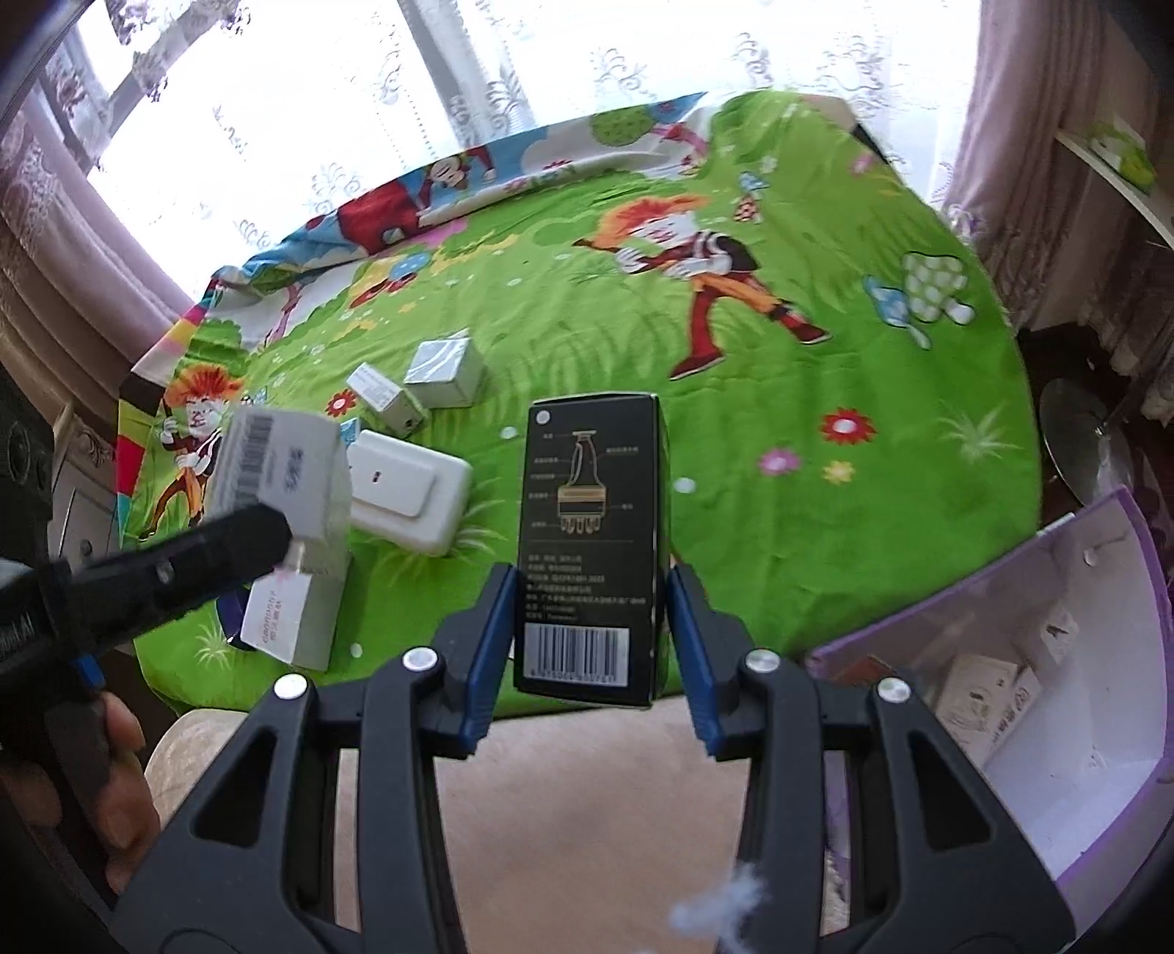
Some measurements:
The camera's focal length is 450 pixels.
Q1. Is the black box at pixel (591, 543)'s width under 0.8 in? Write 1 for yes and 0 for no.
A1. 0

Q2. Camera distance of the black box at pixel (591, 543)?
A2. about 0.11 m

